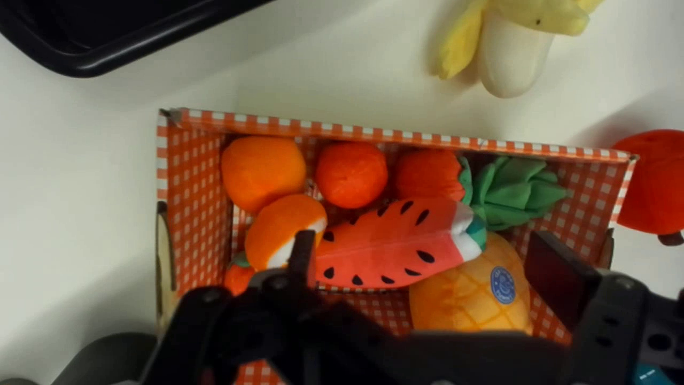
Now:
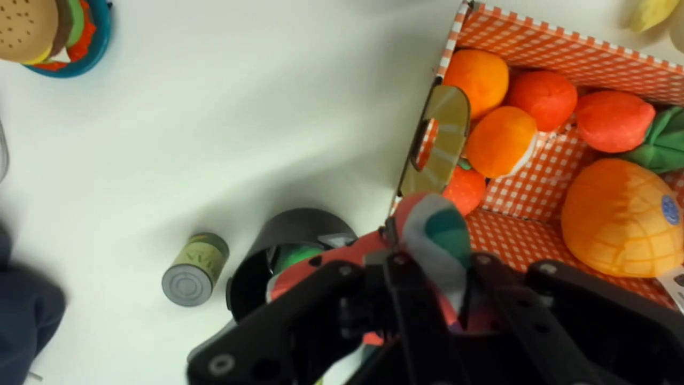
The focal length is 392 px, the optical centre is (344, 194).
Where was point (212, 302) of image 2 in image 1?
out of view
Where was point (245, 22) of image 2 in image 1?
out of view
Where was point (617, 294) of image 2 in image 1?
on the gripper
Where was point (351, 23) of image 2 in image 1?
[113, 119]
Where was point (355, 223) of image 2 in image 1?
hidden
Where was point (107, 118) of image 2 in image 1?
out of view
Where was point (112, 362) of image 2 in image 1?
out of view
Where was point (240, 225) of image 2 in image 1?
[52, 361]
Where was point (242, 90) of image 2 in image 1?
[3, 214]
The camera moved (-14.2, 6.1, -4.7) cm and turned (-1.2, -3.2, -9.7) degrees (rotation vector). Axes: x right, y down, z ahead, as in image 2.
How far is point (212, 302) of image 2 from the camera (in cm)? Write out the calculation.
In image 1: out of view, so can't triangulate
Depth by eye ≈ 42.8 cm
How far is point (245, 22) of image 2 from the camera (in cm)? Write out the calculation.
In image 1: out of view, so can't triangulate
Depth by eye ≈ 33.0 cm
